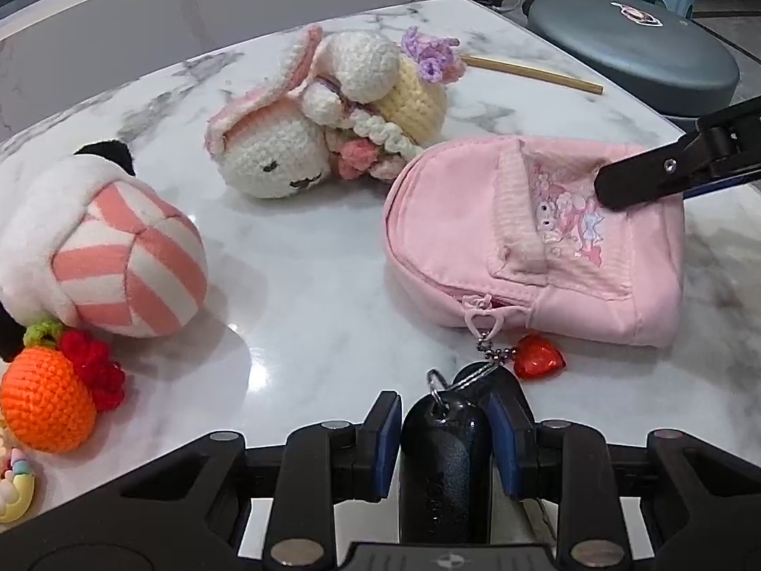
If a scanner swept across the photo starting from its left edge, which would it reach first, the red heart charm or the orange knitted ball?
the orange knitted ball
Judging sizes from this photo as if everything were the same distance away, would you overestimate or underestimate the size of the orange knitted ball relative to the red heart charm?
overestimate
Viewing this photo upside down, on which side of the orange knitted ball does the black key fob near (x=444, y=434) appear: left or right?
left
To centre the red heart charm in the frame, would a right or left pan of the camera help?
right
